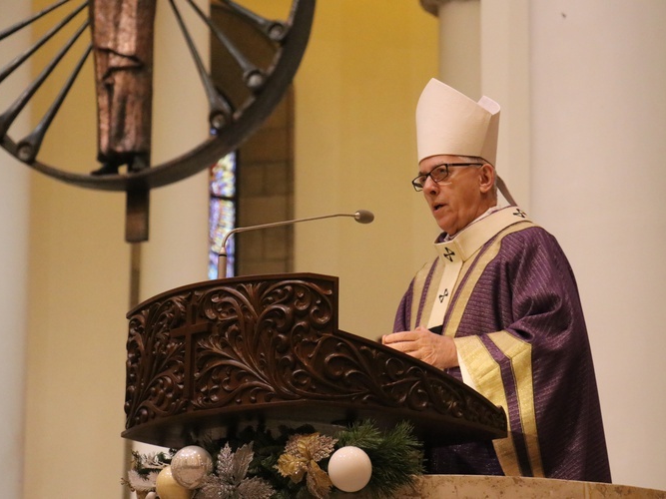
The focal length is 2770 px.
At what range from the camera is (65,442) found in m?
18.3

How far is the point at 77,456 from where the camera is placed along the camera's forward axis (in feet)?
59.8

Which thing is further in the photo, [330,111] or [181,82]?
[330,111]

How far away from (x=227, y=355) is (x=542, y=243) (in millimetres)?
2403

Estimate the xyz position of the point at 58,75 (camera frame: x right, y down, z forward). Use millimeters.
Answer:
(-1854, -1176, 18744)

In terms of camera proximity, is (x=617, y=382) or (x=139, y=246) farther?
(x=139, y=246)

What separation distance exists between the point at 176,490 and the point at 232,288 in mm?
525

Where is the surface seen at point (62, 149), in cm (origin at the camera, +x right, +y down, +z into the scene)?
(-187, -69, 1915)

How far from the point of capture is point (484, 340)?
307 inches

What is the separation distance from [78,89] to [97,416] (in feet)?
7.66

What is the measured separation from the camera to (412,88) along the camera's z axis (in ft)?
68.5

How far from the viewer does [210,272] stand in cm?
2097

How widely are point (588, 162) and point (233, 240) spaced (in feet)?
33.7

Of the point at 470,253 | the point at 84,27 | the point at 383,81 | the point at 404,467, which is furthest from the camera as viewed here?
the point at 383,81

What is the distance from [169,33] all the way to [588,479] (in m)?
9.33

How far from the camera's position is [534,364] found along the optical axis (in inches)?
305

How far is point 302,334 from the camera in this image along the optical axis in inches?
245

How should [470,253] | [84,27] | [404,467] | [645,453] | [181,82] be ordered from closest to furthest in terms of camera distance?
[404,467] < [84,27] < [470,253] < [645,453] < [181,82]

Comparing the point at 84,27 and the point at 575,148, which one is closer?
the point at 84,27

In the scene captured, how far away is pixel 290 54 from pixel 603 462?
1.61m

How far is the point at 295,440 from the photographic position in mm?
6430

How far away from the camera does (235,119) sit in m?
7.10

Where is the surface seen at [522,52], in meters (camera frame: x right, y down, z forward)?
(1.03, -1.07, 15.05)
